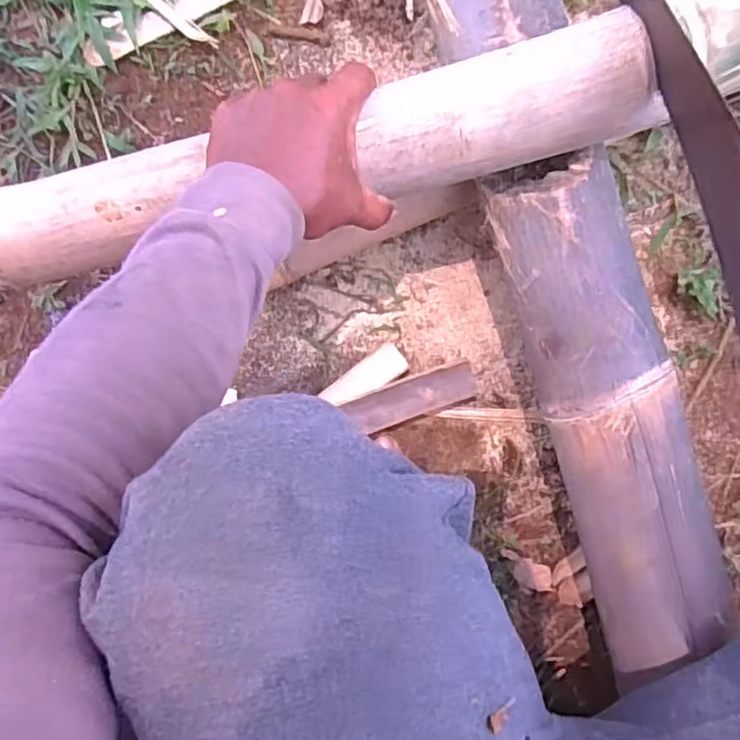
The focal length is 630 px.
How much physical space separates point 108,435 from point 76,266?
10.25 inches

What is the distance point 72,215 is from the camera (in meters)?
0.44

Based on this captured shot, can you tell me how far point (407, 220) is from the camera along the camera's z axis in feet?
1.97

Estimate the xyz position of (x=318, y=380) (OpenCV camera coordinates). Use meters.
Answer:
(-0.050, 0.010, 0.606)

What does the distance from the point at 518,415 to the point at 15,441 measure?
0.44 metres

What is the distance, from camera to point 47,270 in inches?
18.71

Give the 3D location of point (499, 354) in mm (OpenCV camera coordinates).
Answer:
(121, -14, 595)

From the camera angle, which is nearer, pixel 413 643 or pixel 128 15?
pixel 413 643

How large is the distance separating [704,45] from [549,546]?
411 mm

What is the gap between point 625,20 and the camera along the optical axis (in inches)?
15.54

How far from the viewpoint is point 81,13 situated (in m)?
0.60

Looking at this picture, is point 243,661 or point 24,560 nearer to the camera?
point 243,661

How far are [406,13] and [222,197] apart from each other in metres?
0.39

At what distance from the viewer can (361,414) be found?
570 mm

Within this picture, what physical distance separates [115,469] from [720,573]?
1.404ft

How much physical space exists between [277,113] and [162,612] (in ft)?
0.98

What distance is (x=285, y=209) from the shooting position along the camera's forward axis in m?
0.37

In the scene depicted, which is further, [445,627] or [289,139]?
[289,139]

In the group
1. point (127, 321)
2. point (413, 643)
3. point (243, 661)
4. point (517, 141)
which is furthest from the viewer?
point (517, 141)

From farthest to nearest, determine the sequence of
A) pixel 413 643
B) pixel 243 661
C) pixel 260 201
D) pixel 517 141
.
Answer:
pixel 517 141 > pixel 260 201 > pixel 413 643 > pixel 243 661

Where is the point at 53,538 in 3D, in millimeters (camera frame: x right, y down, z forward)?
(-116, 62, 231)

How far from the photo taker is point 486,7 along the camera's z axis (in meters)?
0.45

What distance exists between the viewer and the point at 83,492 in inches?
9.85
